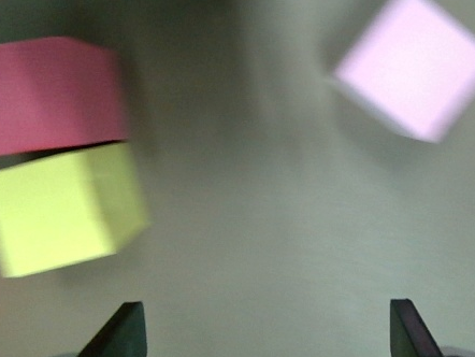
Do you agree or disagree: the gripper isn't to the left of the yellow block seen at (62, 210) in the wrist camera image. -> agree
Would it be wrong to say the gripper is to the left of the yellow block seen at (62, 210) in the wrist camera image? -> yes
